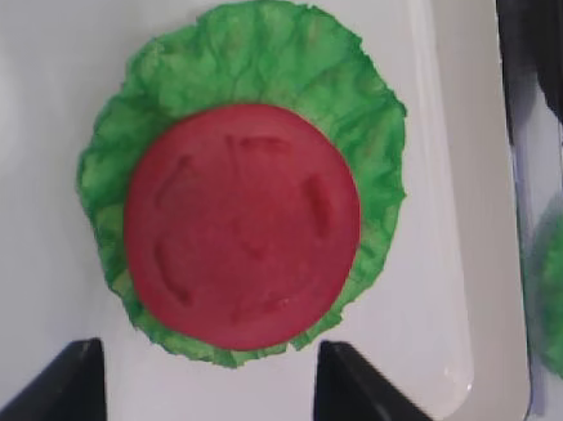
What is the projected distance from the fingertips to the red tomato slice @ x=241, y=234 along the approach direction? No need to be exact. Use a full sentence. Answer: The along-axis distance from the fingertips to the red tomato slice @ x=241, y=234 works out to 8 centimeters.
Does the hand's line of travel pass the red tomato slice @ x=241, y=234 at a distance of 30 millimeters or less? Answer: Yes.
